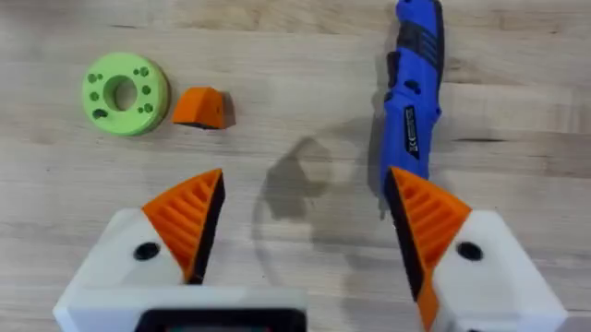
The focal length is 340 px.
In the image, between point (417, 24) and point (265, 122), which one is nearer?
point (417, 24)

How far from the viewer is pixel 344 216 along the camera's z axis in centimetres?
36.7

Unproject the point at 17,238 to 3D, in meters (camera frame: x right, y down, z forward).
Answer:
(-0.328, 0.090, 0.392)

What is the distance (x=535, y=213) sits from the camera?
0.356 metres

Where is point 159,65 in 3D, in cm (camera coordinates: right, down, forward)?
(-15.6, -10.6, 37.5)

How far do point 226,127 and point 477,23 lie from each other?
0.948 ft

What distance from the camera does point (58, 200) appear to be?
38.7 cm

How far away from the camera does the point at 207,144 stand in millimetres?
374

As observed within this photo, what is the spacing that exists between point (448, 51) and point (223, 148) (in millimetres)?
262

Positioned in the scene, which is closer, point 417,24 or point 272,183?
point 417,24

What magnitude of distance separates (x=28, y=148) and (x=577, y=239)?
0.612 metres

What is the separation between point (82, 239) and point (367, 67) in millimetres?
374

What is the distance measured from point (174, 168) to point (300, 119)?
151 millimetres

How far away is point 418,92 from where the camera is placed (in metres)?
0.319

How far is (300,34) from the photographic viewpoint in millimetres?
365

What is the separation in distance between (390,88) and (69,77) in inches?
13.94

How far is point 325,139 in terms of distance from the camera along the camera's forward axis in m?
0.366

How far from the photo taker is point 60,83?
0.383m

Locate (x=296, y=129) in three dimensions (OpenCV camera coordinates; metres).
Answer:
(-0.003, -0.034, 0.368)

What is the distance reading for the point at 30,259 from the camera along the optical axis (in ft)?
1.284
